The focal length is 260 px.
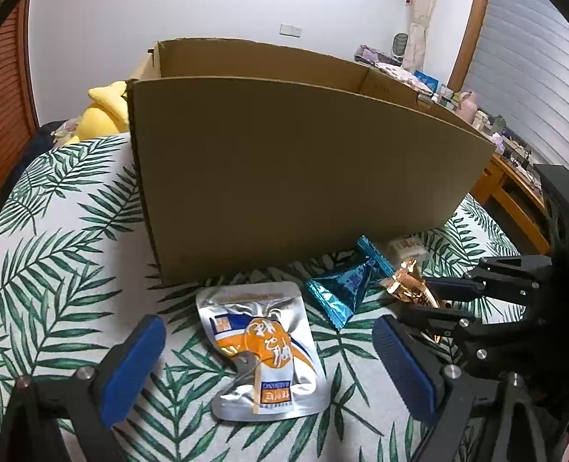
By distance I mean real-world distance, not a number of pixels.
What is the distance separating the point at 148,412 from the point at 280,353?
7.9 centimetres

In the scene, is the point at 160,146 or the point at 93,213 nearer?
the point at 160,146

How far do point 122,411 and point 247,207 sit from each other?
10.6 centimetres

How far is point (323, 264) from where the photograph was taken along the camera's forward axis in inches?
7.61

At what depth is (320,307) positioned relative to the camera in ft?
0.541

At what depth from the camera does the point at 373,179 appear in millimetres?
148

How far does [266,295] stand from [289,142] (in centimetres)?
9.2

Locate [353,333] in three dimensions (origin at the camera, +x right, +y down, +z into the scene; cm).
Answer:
(4.6, 6.7, 15.6)

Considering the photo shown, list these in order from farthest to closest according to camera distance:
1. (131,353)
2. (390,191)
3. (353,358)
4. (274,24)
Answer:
(274,24) > (390,191) > (353,358) > (131,353)

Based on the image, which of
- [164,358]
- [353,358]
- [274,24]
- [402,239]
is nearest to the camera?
[164,358]

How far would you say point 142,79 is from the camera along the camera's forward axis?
6.8 cm

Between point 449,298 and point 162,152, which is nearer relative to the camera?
point 162,152

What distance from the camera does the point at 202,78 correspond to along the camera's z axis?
2.82 inches

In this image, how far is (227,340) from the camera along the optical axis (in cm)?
12.2

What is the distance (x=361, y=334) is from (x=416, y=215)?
122mm

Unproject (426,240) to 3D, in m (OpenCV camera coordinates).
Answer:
(0.153, 0.009, 0.247)

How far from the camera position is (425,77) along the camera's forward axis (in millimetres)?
1522

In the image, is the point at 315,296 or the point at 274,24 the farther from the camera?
the point at 274,24

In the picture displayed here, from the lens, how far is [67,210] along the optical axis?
0.562ft

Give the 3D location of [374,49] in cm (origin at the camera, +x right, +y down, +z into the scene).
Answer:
(79.5, -158.0, 171.6)

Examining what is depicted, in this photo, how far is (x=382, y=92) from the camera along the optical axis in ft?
1.046

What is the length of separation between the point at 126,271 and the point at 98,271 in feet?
0.073

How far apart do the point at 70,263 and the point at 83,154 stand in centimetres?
17.5
